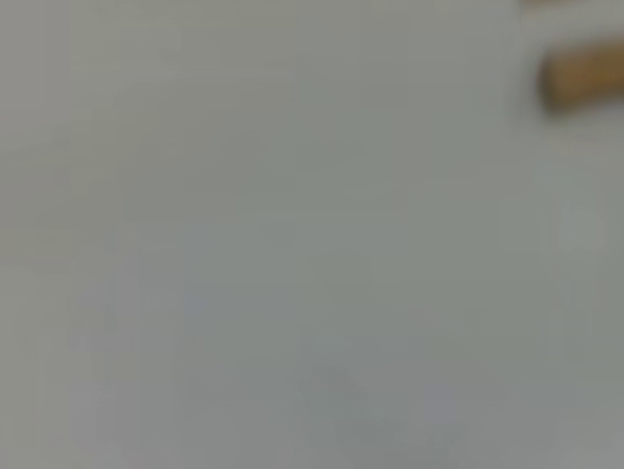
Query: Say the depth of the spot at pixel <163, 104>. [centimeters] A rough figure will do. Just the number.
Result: 65
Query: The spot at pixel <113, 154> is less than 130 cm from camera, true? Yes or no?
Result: Yes.
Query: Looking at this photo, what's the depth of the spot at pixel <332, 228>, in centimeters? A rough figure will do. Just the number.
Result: 61
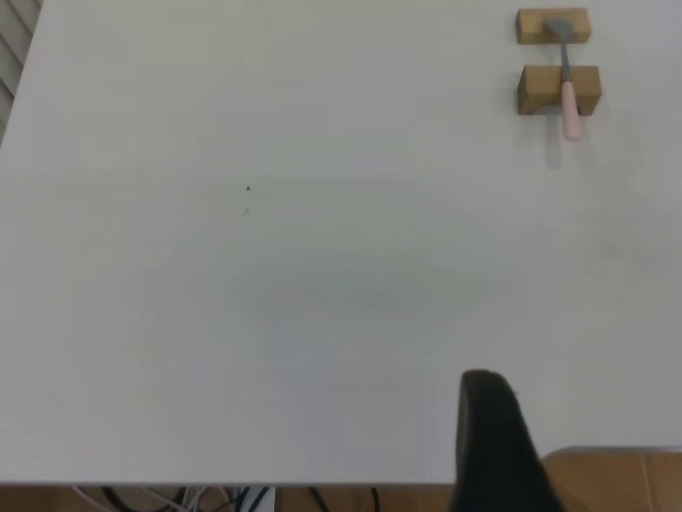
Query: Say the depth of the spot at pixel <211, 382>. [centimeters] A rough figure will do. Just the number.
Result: 48
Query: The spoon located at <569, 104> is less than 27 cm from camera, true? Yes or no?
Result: No.
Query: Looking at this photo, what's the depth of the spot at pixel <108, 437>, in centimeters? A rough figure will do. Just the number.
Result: 47
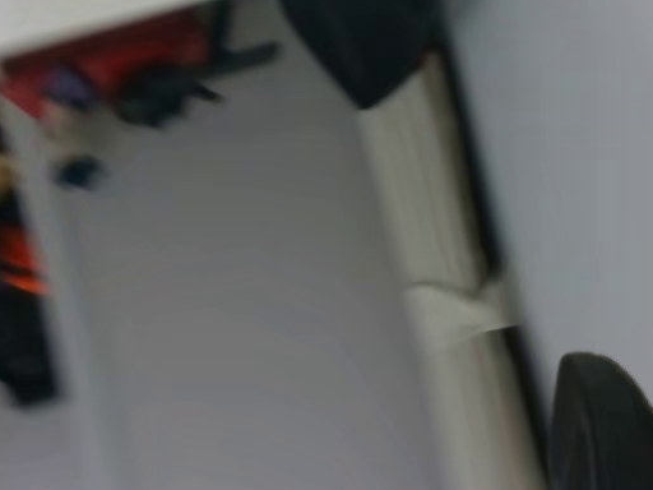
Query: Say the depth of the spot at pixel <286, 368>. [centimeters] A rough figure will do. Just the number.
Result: 149
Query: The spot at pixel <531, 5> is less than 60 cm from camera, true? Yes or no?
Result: No.
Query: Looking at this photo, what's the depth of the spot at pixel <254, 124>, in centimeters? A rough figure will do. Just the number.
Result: 152
